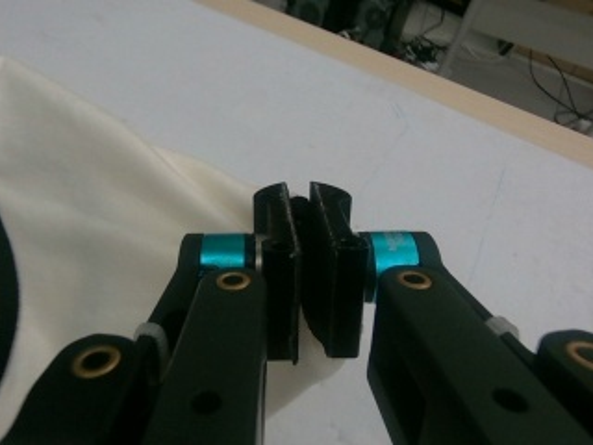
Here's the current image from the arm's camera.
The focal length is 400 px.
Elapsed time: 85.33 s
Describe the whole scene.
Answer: A black two-fingered gripper with blue-green metallic parts reaches over a pale tabletop. Cream-coloured fabric lies on the left and extends beneath the gripper. Beyond the table's tan edge, dark cables and other items can be seen in the background.
Tell me how far into the scene the surface at column 47, row 54 sits, measured from the camera. In meters, please.
Answer: 0.278
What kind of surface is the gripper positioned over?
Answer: It is over a pale, flat tabletop with a light tan edge.
the depth at the surface at column 301, row 23 in meters?
Answer: 0.392
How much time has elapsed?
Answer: The elapsed time is 85.33 s.
Compare the depth of the pale fabric at pixel column 54, row 186 and the surface at column 540, row 247; which is closer to the camera?
Answer: pale fabric at pixel column 54, row 186
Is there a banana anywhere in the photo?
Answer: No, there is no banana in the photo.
What is the distance between the camera and the surface at column 39, row 177 in meters?
Answer: 0.176
